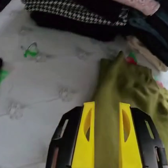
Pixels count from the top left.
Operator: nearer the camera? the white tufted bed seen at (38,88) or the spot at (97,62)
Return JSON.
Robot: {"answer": "white tufted bed seen at (38,88)"}
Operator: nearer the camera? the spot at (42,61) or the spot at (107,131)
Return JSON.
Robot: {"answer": "spot at (107,131)"}
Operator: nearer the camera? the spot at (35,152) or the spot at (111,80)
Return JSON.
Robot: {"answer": "spot at (35,152)"}
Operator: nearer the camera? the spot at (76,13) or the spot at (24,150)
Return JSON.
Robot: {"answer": "spot at (24,150)"}
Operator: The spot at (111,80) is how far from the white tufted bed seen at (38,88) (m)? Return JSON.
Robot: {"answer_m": 0.222}
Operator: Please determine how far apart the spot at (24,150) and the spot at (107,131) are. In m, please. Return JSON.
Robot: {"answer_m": 0.219}
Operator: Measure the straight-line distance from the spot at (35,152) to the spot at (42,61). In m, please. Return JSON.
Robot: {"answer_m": 0.259}
